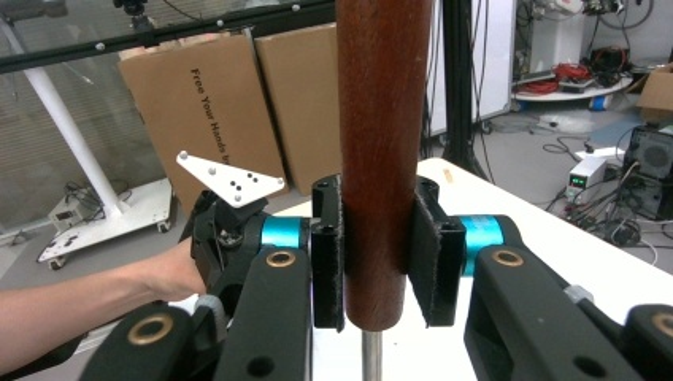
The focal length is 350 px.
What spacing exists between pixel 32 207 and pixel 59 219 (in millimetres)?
503

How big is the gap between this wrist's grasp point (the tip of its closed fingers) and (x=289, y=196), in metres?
2.06

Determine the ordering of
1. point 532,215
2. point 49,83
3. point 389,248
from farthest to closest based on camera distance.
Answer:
point 49,83, point 532,215, point 389,248

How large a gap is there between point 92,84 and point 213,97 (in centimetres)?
105.1

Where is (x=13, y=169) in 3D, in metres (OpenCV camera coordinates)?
(-2.139, -0.135, 2.268)

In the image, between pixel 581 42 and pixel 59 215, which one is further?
pixel 581 42

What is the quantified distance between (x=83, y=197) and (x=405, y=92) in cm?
269.9

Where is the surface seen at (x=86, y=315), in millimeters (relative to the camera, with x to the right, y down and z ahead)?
(-262, 132, 358)

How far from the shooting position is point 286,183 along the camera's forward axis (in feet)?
7.18

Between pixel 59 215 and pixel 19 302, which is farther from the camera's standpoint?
pixel 59 215

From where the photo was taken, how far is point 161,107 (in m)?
1.74

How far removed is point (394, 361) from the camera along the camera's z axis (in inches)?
14.25

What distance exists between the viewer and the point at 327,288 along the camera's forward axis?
0.08 metres

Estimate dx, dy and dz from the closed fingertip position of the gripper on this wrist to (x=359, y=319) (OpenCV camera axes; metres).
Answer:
(-0.001, 0.038, 0.004)

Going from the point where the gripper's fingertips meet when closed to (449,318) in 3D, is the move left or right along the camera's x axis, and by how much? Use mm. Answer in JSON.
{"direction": "right", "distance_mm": 19}

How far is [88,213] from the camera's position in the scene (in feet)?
7.13

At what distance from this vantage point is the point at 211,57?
174.2 cm

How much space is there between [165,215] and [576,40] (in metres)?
3.21

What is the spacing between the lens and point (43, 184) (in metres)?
2.36

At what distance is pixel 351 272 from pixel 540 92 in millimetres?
3002

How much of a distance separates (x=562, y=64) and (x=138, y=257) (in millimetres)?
3199

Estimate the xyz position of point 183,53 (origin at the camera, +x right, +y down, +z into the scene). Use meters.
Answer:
(-0.755, -0.670, 1.687)

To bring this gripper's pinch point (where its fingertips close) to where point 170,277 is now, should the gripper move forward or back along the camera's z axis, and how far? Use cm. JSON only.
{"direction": "forward", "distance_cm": 23.5}

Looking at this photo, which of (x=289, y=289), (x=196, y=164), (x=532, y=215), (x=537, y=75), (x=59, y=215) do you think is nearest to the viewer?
(x=289, y=289)

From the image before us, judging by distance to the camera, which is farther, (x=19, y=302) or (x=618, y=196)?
(x=618, y=196)

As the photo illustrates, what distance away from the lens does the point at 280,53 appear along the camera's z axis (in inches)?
69.34

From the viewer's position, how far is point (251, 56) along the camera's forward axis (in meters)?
1.81
